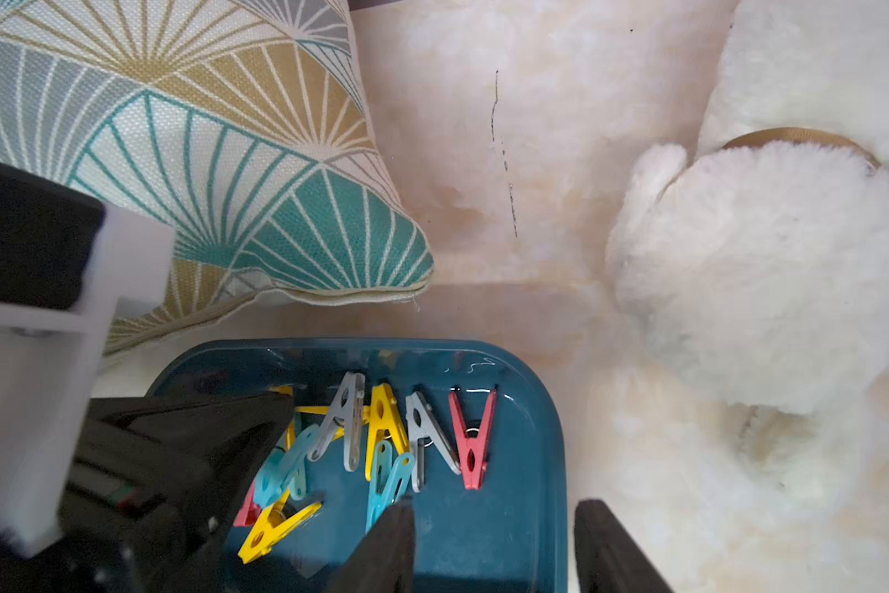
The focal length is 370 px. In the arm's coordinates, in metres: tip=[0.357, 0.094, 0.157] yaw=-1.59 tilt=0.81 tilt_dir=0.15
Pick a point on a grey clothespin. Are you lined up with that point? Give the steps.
Grey clothespin: pixel (425, 433)
Spot straight below the gripper: (531, 489)
Gap right in the picture ≈ -0.066 m
Gap up in the picture ≈ 0.031 m
Picture right, in the arm's axes = (cos(yaw), sin(yaw)) = (cos(-1.59), sin(-1.59)) = (-0.019, -1.000)
Picture up, in the arm's axes = (-sin(yaw), cos(yaw)) = (1.000, -0.019)
Move = gap right × picture right + gap up × picture up = -0.066 × (-0.019, -1.000) + 0.031 × (1.000, -0.019) = (0.032, 0.065) m
Goal = tip + move = (0.357, 0.094) + (0.032, 0.065) = (0.389, 0.159) m
Distance to move = √(0.032² + 0.065²) = 0.072 m
Lined up (within 0.02 m)? 0.072 ≥ 0.02, so no
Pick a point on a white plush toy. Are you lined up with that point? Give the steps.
White plush toy: pixel (863, 106)
Spot straight below the gripper: (531, 489)
Gap right in the picture ≈ 0.148 m
Gap up in the picture ≈ 0.146 m
Picture right, in the arm's axes = (cos(yaw), sin(yaw)) = (cos(-1.59), sin(-1.59)) = (-0.019, -1.000)
Picture up, in the arm's axes = (-sin(yaw), cos(yaw)) = (1.000, -0.019)
Move = gap right × picture right + gap up × picture up = 0.148 × (-0.019, -1.000) + 0.146 × (1.000, -0.019) = (0.143, -0.151) m
Goal = tip + move = (0.357, 0.094) + (0.143, -0.151) = (0.500, -0.057) m
Distance to move = √(0.143² + (-0.151)²) = 0.208 m
Lined up (within 0.02 m)? 0.208 ≥ 0.02, so no
